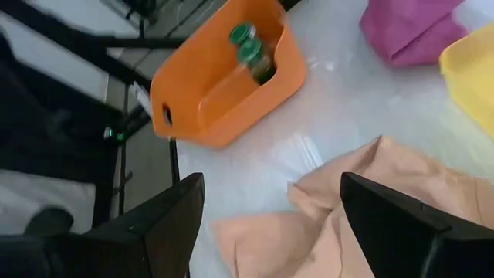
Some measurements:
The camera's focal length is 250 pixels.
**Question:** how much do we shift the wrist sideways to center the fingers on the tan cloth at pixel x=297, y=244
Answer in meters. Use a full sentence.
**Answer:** The arm's lateral step to align the jaws with the tan cloth at pixel x=297, y=244 is 0.050 m to the right.

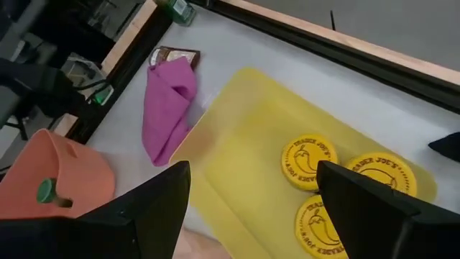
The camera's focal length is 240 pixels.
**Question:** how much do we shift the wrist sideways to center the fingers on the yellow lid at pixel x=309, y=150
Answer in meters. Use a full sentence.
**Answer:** The arm's lateral step to align the jaws with the yellow lid at pixel x=309, y=150 is 0.054 m to the right.

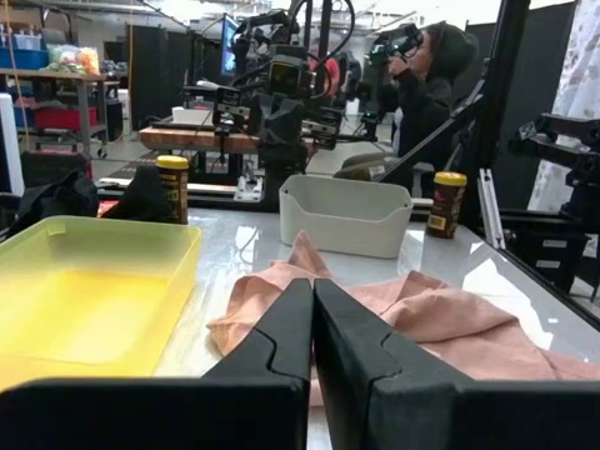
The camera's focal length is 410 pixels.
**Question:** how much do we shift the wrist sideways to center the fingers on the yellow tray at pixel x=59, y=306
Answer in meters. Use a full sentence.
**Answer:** The arm's lateral step to align the jaws with the yellow tray at pixel x=59, y=306 is 0.241 m to the left.

